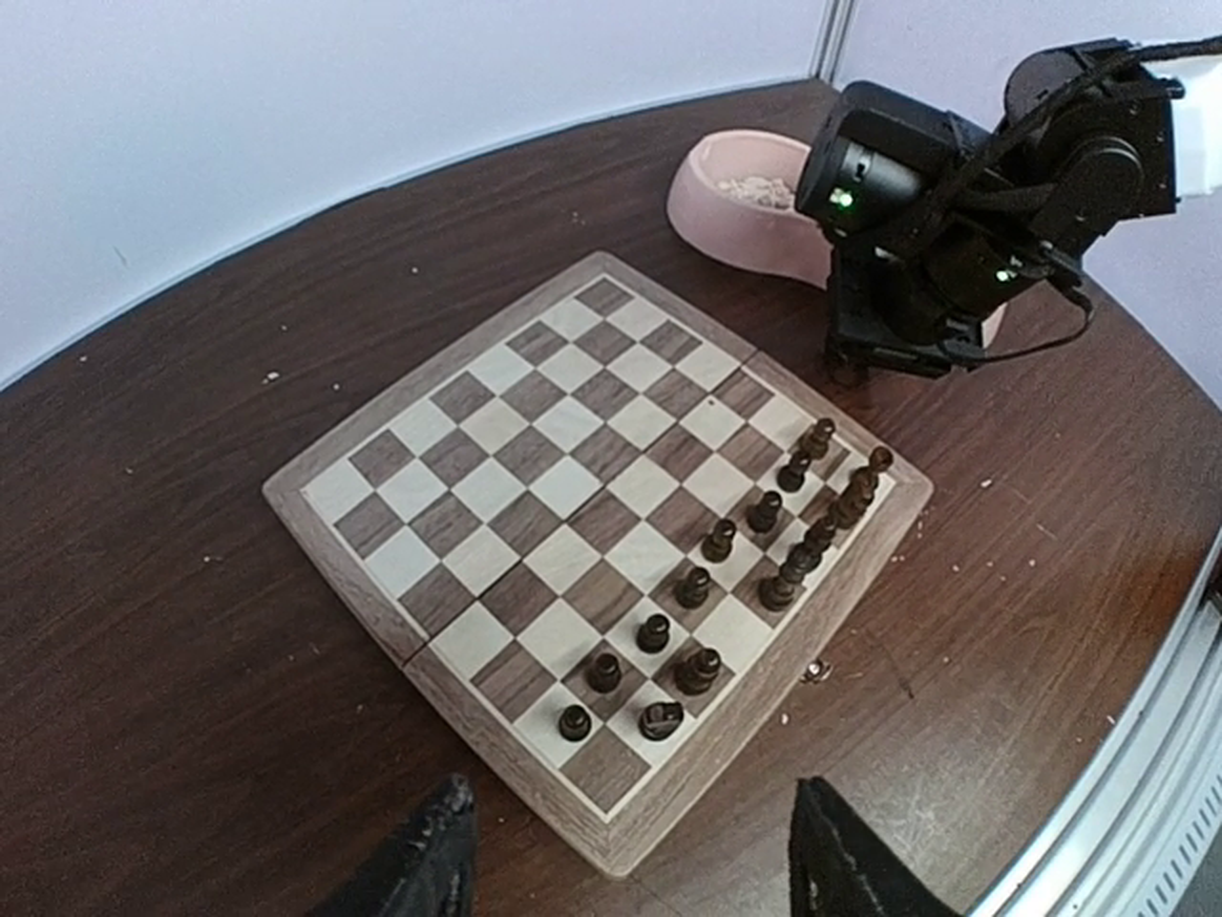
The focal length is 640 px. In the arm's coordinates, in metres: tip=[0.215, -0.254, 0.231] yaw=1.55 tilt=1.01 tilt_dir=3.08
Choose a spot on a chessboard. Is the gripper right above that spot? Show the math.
Chessboard: pixel (520, 505)
Spot straight below the gripper: (604, 838)
Gap right in the image ≈ -0.049 m
Gap up in the image ≈ 0.168 m
Image right, in the arm's axes = (cos(yaw), sin(yaw)) = (cos(1.55), sin(1.55)) = (0.021, 1.000)
Image up, in the arm's axes = (-sin(yaw), cos(yaw)) = (-1.000, 0.021)
Move = gap right × image right + gap up × image up = -0.049 × (0.021, 1.000) + 0.168 × (-1.000, 0.021) = (-0.169, -0.045) m
New position = tip + move = (0.215, -0.254) + (-0.169, -0.045) = (0.046, -0.299) m
Distance to move = √((-0.169)² + (-0.045)²) = 0.175 m
Lined up (within 0.02 m)? 0.175 ≥ 0.02, so no
